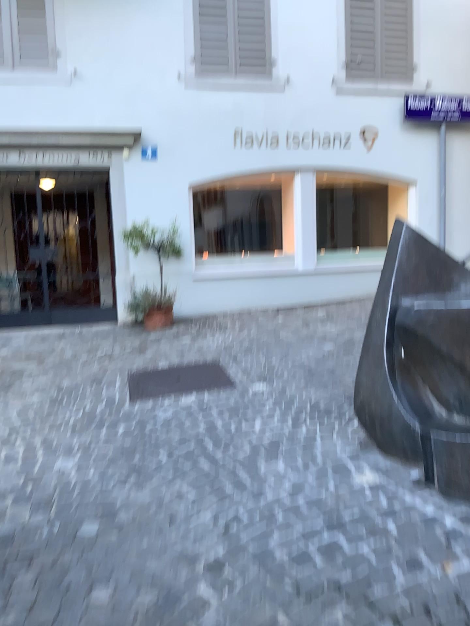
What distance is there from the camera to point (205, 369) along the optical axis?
4234 mm

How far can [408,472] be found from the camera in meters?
2.43

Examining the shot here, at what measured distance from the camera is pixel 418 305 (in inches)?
93.7

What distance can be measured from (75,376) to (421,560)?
10.3 ft

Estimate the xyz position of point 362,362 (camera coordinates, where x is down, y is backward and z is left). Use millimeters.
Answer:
(286, -2680, -657)

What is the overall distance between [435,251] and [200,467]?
1.65 metres

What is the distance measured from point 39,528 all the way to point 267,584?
1079 millimetres

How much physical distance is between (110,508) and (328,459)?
43.0 inches

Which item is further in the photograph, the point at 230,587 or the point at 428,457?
the point at 428,457

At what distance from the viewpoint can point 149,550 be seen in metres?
2.10

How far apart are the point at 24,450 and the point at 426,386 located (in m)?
2.37

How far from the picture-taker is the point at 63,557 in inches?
80.5

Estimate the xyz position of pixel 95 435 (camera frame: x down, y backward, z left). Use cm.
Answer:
(82, -331, 88)

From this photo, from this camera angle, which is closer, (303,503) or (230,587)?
(230,587)

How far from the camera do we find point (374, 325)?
2.64m

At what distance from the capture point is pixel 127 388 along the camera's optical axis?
391 cm

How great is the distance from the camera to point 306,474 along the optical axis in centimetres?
257

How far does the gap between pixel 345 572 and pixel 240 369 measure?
8.49 feet

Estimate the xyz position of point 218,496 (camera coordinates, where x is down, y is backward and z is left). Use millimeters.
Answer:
(892, -2451, 75)

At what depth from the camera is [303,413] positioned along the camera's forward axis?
10.9 feet
